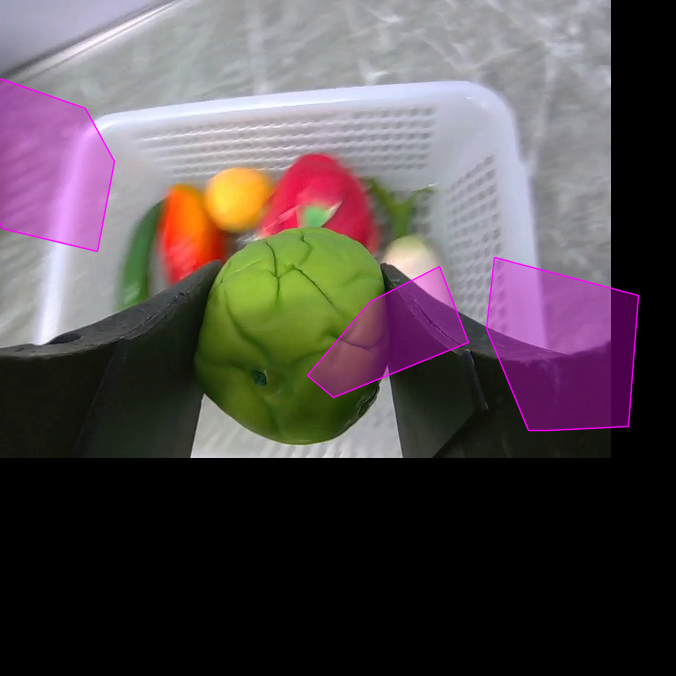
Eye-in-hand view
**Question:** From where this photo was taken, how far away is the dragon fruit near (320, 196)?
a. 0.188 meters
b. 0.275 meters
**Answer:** b. 0.275 meters

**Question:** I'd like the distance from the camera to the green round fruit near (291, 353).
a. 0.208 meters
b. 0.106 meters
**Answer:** b. 0.106 meters

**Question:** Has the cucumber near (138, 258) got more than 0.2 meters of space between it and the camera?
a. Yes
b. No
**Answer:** a. Yes

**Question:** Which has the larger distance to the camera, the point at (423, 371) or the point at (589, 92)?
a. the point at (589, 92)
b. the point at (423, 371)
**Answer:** a. the point at (589, 92)

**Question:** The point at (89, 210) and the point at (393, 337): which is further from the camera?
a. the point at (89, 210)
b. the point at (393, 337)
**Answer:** a. the point at (89, 210)

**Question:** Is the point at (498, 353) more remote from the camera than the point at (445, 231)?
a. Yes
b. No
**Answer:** b. No

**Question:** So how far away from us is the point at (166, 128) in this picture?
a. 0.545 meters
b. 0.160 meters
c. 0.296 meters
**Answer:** c. 0.296 meters

